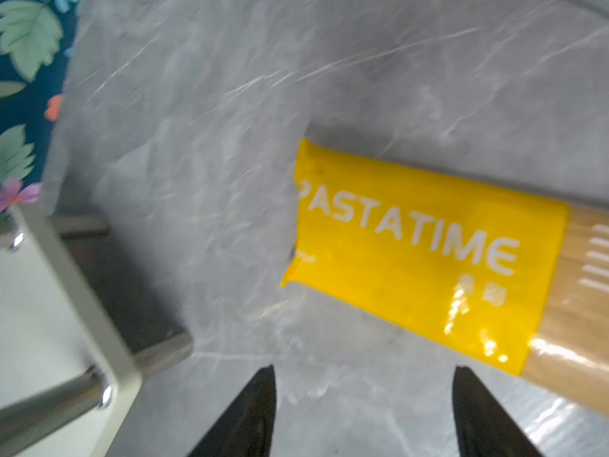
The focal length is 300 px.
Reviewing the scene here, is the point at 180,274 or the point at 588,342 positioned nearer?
the point at 588,342

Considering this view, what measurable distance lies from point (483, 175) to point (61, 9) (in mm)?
468

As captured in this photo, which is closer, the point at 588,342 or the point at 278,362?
the point at 588,342

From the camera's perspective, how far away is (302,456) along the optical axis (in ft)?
0.78

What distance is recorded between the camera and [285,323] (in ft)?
0.77

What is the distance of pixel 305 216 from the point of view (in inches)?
7.20

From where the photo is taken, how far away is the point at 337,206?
0.17 m

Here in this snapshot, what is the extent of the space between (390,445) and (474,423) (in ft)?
0.50

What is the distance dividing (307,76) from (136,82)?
0.637 feet

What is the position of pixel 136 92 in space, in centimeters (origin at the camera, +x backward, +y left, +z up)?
(-31.0, 15.4, 12.2)

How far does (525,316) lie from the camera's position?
0.386 ft

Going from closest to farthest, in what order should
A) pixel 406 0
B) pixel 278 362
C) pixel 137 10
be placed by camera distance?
1. pixel 406 0
2. pixel 278 362
3. pixel 137 10

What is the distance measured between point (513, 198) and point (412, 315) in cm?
7.5

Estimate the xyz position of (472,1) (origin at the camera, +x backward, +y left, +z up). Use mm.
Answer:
(-139, -89, 115)

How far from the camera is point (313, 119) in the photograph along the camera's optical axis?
0.663 ft

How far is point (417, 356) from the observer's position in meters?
0.18

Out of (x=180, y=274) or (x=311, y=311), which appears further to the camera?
(x=180, y=274)

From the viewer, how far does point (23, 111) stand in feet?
1.36

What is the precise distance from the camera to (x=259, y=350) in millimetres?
252

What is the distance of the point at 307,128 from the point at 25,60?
37.0cm

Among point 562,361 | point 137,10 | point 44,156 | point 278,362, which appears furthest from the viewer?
point 44,156

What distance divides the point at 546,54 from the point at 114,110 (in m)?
0.37

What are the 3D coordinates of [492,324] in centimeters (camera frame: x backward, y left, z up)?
(-12.7, -8.8, -4.2)
